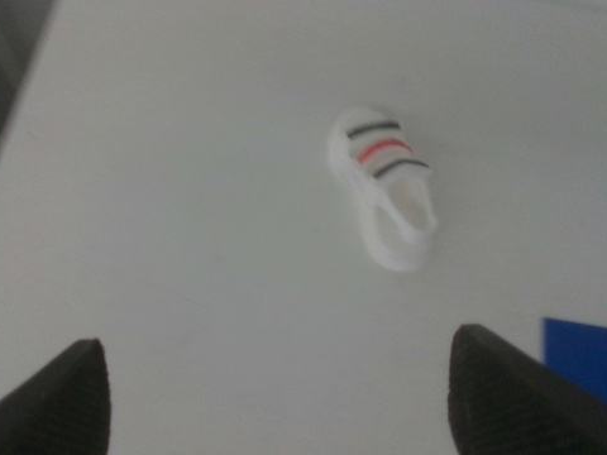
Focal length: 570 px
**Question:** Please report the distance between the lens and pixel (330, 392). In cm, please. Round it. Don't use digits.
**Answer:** thirty-eight centimetres

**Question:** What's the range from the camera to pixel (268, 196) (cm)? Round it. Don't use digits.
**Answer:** forty-three centimetres

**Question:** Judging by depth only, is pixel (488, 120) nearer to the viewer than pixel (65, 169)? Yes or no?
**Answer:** no

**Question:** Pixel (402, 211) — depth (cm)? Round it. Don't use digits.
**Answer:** forty-three centimetres

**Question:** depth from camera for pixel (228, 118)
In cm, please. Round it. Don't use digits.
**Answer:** forty-five centimetres

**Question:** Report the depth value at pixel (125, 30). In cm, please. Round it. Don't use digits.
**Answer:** forty-seven centimetres

